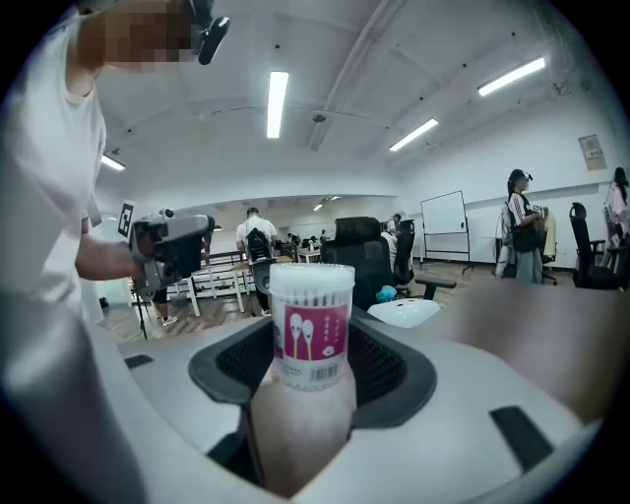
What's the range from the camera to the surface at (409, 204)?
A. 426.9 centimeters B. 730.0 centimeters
A. 426.9 centimeters
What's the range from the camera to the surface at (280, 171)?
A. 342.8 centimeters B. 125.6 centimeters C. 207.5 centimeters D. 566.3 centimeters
A. 342.8 centimeters
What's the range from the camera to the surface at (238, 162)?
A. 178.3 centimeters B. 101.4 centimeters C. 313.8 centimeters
C. 313.8 centimeters
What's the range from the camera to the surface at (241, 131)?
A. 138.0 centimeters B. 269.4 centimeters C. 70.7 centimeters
B. 269.4 centimeters
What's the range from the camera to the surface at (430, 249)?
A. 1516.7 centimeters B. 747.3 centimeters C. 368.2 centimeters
C. 368.2 centimeters
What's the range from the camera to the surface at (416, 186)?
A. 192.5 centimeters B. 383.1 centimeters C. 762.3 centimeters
B. 383.1 centimeters
